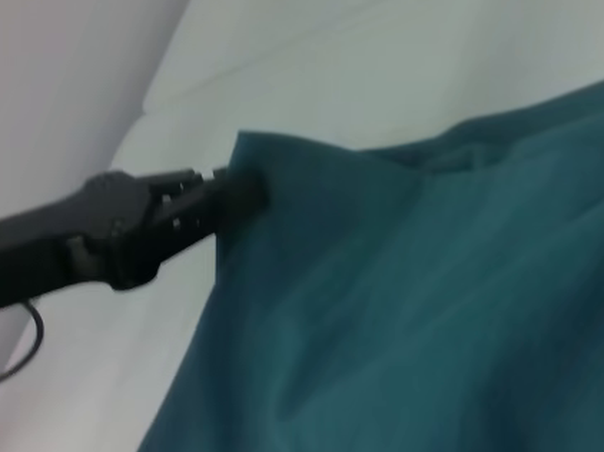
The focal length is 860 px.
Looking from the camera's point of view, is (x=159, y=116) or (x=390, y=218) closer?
(x=390, y=218)

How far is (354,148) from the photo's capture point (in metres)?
0.46

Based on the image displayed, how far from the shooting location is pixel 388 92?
1.508 feet

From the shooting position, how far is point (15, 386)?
2.373 feet

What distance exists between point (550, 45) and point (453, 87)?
58 mm

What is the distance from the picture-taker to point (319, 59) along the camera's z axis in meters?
0.55

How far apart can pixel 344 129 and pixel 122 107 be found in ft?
1.53

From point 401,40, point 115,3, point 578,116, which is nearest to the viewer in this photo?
point 578,116

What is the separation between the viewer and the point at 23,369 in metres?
0.73

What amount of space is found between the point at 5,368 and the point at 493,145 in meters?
0.61

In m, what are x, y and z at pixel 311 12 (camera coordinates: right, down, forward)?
(0.007, -0.149, 0.605)

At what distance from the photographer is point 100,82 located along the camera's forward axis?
0.88 m

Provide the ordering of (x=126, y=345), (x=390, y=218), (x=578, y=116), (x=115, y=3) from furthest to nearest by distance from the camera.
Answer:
(x=115, y=3)
(x=126, y=345)
(x=390, y=218)
(x=578, y=116)

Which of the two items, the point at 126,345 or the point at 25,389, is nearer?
the point at 126,345

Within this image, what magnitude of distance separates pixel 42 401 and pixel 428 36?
0.40 m

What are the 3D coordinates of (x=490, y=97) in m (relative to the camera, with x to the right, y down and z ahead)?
(0.083, -0.057, 0.380)

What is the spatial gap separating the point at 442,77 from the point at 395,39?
70mm

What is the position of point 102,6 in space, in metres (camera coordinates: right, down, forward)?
(-0.199, -0.220, 0.883)

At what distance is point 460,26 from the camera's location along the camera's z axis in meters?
0.43

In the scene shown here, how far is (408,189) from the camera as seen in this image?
37.0 centimetres

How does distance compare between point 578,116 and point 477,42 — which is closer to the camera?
point 578,116

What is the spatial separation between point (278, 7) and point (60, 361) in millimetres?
313

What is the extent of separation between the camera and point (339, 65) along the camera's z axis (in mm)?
525
